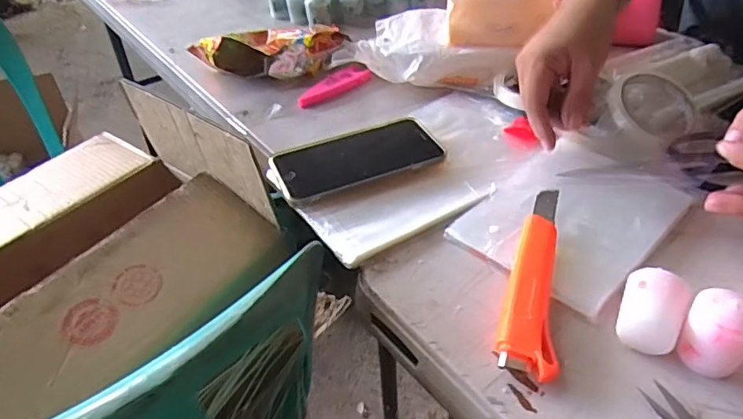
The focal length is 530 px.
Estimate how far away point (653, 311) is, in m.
0.326
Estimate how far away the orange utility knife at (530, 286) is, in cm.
38.3
